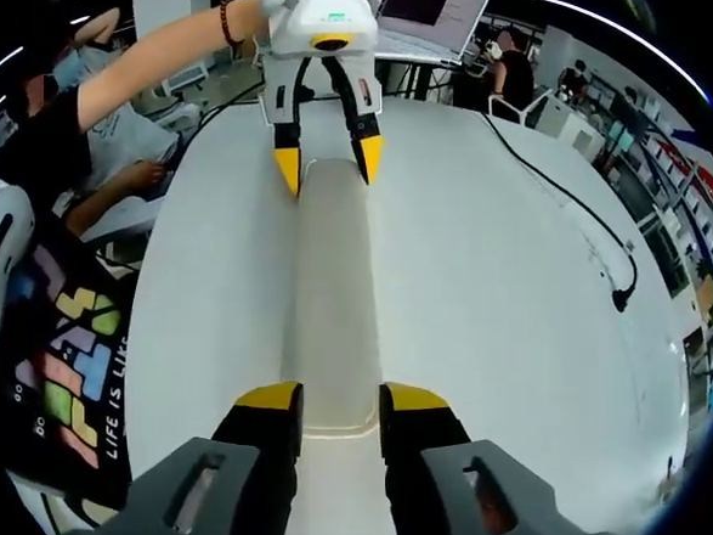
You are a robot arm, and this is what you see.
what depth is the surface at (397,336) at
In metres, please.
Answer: 0.183 m
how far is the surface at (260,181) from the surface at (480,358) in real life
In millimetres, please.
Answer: 277 mm
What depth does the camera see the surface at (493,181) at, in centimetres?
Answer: 32.3 cm
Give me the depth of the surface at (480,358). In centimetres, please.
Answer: 17.9 cm
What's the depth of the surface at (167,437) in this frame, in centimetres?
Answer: 11.3 cm
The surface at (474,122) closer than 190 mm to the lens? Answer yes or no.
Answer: No
